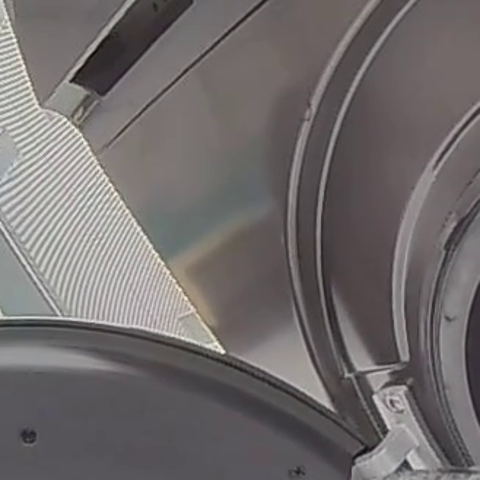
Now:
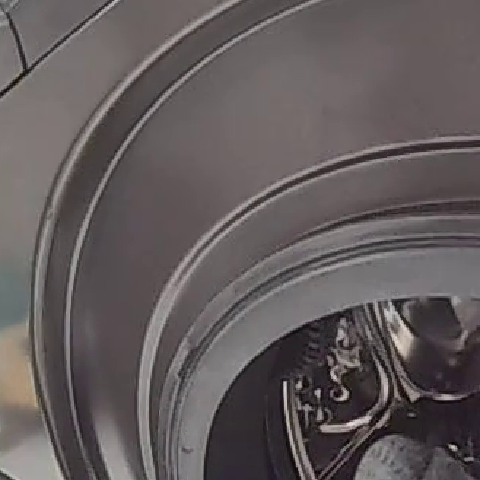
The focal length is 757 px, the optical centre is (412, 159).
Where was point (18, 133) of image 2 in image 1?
[268, 45]
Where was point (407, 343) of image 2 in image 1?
out of view
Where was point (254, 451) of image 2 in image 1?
out of view
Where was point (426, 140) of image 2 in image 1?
out of view
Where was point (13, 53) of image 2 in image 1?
out of view
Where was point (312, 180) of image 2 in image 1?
out of view
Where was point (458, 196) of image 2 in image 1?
out of view
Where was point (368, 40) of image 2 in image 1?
out of view
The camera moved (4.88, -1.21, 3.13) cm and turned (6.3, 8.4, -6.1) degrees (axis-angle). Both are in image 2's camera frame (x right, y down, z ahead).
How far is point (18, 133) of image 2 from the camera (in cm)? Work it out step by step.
Same point in image 1: (268, 45)
Lens distortion: too large to triangulate
Depth ~ 26.4 cm
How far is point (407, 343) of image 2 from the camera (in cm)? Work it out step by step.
Same point in image 1: out of view, so can't triangulate
Depth ~ 61.6 cm
